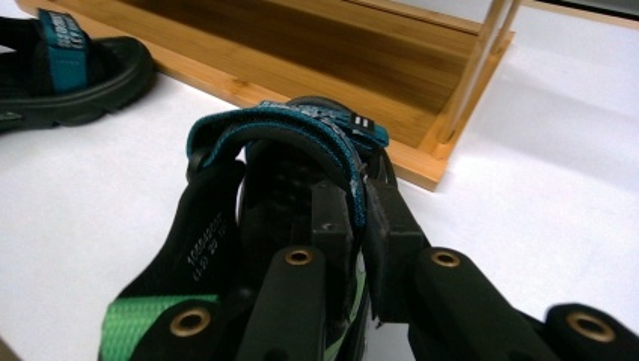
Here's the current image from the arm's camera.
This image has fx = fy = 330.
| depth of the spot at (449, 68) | 279mm |
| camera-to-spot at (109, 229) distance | 181mm |
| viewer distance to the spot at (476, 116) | 245mm |
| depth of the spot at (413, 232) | 73mm |
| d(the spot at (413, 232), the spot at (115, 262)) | 161mm |
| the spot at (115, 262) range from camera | 168mm |
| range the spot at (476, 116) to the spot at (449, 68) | 60mm |
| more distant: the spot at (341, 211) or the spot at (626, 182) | the spot at (626, 182) |
